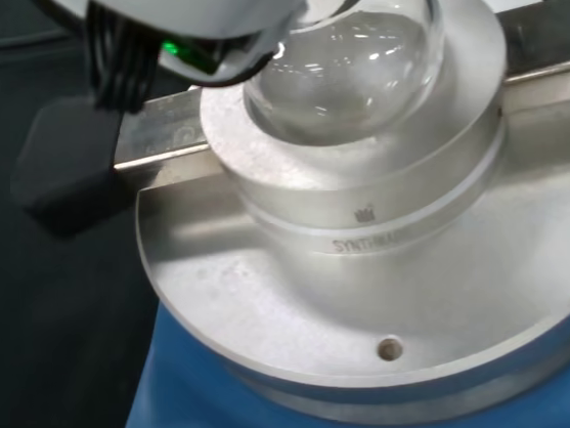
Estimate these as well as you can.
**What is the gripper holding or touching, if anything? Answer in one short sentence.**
It's not clear from this view whether the gripper is holding or touching anything.

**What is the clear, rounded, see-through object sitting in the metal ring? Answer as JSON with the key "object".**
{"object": "round glass vessel"}

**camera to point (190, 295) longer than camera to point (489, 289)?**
Yes

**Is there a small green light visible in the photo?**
Yes, there is.

